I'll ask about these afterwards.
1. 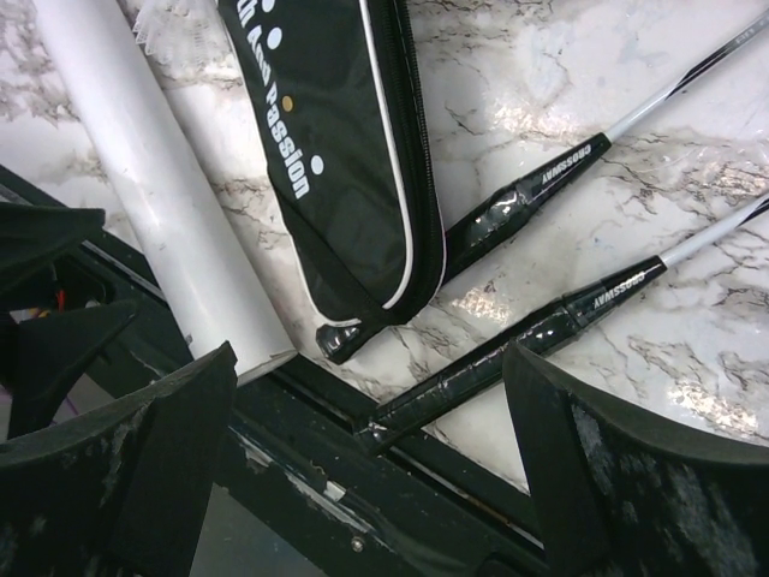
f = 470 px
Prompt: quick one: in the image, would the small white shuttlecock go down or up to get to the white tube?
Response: down

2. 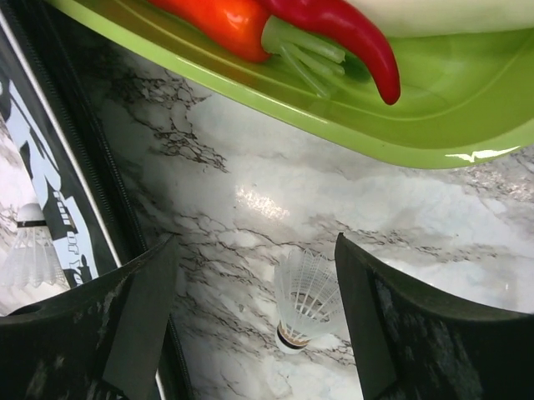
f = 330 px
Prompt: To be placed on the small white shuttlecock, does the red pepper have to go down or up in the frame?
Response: down

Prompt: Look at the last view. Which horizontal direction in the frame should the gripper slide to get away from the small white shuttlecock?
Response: left

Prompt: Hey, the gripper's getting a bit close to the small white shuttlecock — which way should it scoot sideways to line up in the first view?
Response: left

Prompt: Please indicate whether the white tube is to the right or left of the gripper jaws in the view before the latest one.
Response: left

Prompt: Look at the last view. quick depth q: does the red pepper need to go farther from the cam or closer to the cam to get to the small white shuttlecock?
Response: farther

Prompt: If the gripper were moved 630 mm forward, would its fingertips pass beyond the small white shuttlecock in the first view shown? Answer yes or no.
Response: yes

